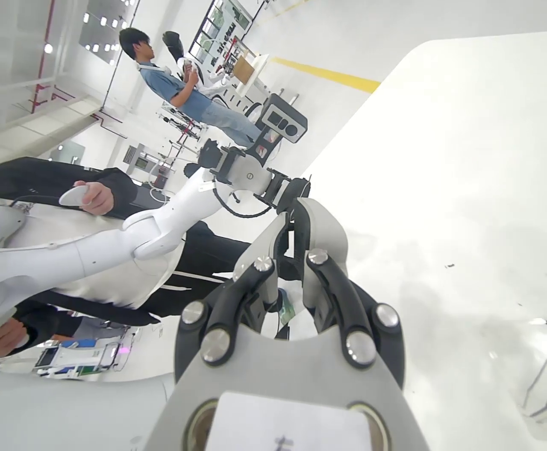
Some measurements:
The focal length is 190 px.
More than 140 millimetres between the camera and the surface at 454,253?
Yep

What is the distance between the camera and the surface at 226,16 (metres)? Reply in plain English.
Along the camera's viewing axis, the surface at 226,16 is 4.738 metres out.

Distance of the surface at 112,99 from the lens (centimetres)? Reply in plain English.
Measured from the camera, the surface at 112,99 is 492.1 centimetres away.

